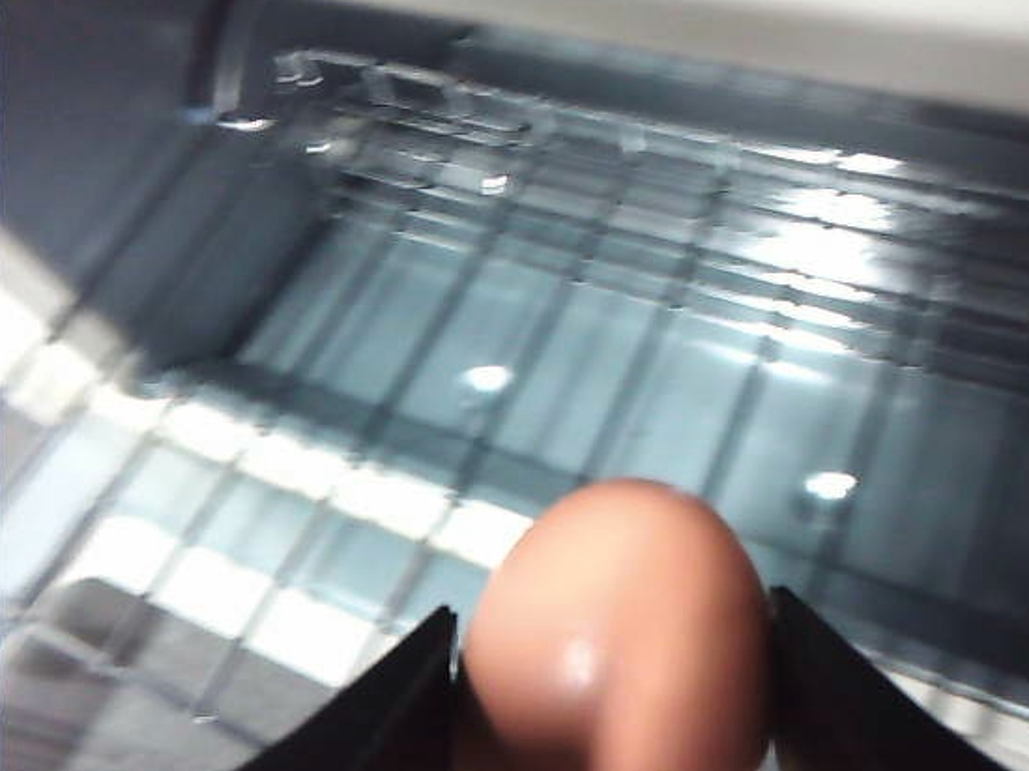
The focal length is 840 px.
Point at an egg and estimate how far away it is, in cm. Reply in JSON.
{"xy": [612, 706], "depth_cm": 9.4}
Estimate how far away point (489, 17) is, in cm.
14.6
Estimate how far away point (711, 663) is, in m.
0.097
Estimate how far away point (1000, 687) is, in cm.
19.1
